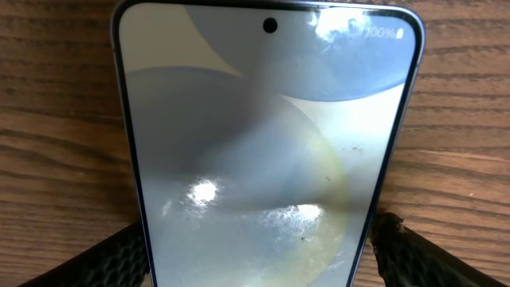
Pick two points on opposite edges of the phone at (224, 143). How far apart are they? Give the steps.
Actual size ~ 7.7 cm
Endpoints: (129, 143), (394, 143)
Size in pixels = 394 - 129 = 265 px
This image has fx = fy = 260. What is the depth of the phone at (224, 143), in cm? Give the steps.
Distance = focal length * actual size / size in pixels = 260 * 7.7 / 265 = 7.6 cm
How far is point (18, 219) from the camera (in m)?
0.092
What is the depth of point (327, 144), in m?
0.074
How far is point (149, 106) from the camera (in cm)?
6.9
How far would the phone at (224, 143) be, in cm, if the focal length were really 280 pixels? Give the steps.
Distance = focal length * actual size / size in pixels = 280 * 7.7 / 265 = 8.1 cm
